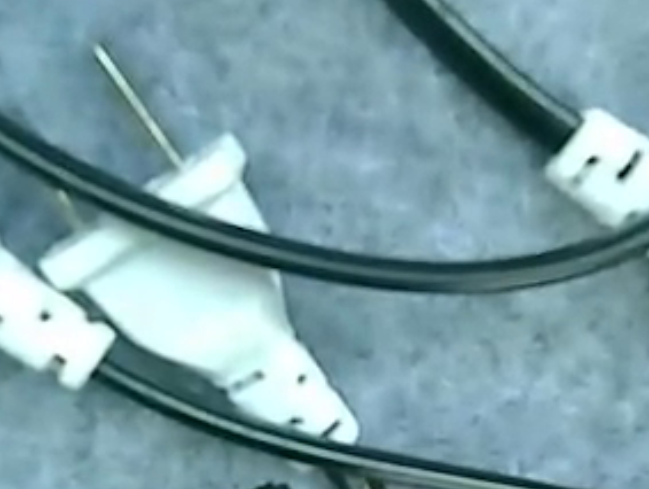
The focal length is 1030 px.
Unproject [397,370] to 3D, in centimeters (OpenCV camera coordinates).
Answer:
(0.9, 1.6, 12.8)

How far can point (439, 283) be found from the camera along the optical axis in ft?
0.362

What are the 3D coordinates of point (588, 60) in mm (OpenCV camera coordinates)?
(30, -20, 117)

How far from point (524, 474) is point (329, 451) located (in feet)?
0.089

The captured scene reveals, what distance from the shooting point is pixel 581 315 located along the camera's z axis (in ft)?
0.410

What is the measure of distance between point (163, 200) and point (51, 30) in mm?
26

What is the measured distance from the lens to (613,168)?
11.4 cm

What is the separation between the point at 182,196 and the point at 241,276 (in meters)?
0.012

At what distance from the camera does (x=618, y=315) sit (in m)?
0.125

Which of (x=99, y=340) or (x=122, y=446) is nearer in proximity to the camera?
(x=99, y=340)

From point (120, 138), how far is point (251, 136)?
1.5 centimetres

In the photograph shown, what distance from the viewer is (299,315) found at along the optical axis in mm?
127

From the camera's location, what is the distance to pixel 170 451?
0.133 meters

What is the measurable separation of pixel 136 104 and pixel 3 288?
0.084ft

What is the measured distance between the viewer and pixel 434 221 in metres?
0.122

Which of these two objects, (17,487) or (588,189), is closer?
(588,189)

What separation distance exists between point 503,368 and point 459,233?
1.9cm

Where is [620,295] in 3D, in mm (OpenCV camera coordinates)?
(36, 6, 124)

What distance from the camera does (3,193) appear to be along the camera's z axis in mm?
124

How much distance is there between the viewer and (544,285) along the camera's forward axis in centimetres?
12.4
